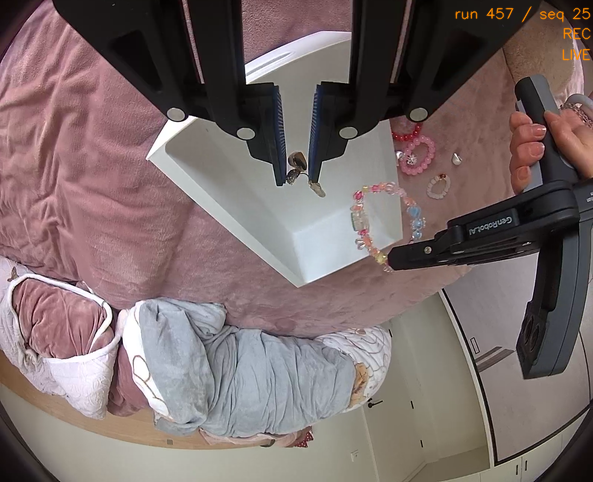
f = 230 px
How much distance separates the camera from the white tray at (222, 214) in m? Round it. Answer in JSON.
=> {"value_m": 0.21}
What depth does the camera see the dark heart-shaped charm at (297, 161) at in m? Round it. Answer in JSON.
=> {"value_m": 0.13}
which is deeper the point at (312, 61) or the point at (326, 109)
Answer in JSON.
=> {"value": "point at (312, 61)"}
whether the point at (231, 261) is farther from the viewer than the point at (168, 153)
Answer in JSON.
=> {"value": true}
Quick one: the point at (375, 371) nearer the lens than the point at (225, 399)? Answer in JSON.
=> {"value": false}
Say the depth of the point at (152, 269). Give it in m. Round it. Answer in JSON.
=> {"value_m": 0.37}
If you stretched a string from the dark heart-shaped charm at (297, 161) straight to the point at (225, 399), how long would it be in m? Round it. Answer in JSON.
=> {"value_m": 0.74}
